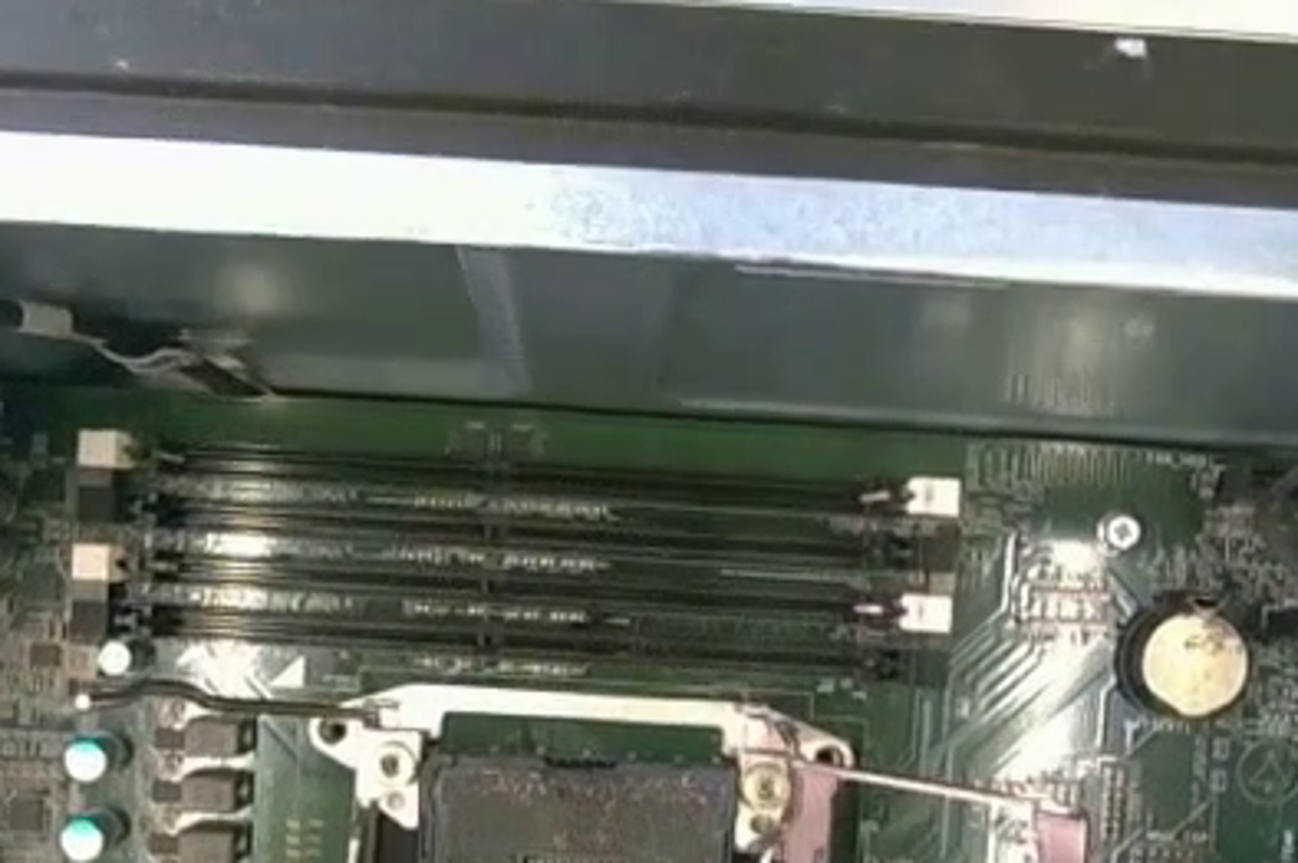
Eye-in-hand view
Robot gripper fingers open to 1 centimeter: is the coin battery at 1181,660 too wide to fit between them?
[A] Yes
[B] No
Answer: [A]
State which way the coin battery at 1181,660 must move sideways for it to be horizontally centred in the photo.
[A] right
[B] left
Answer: [B]
